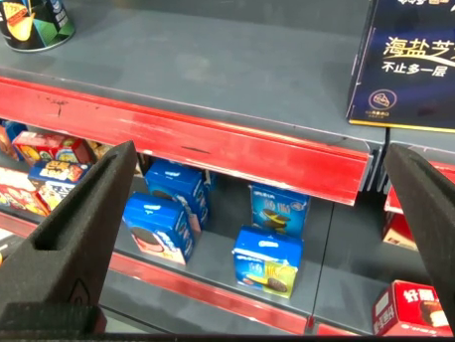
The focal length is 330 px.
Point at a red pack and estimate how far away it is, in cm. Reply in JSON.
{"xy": [41, 147], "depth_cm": 58.6}
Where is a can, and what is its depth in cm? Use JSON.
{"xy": [26, 8], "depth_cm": 29.3}
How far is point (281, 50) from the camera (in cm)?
29.9
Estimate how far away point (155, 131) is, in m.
0.267
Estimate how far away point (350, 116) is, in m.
0.232
